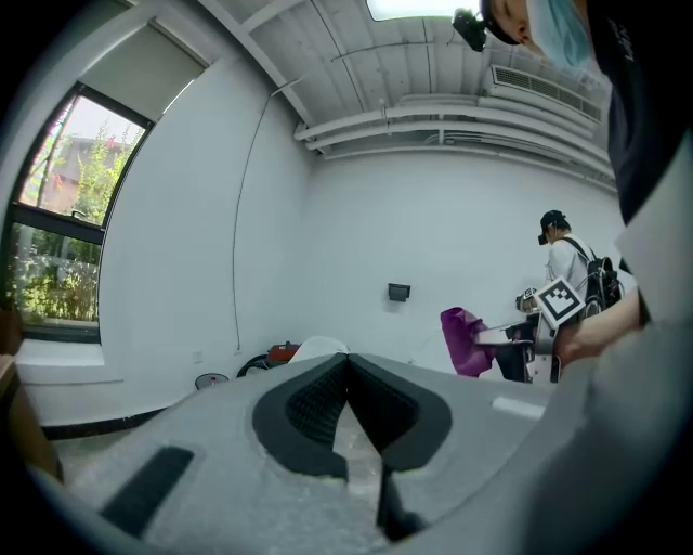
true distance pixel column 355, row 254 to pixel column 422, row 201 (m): 0.81
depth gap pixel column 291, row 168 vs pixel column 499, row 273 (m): 0.44
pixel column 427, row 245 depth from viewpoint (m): 1.31
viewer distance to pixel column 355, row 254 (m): 1.53
